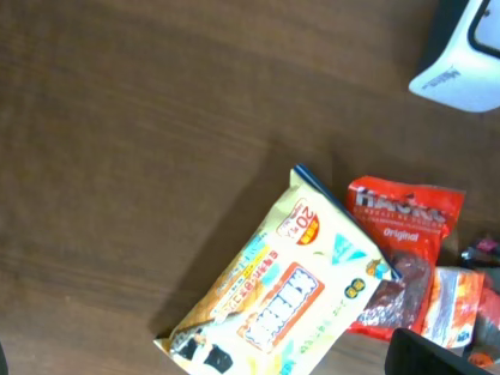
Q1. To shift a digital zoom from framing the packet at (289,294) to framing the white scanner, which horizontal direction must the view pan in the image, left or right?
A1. right

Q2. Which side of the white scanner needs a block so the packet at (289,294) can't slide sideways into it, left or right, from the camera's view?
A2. left

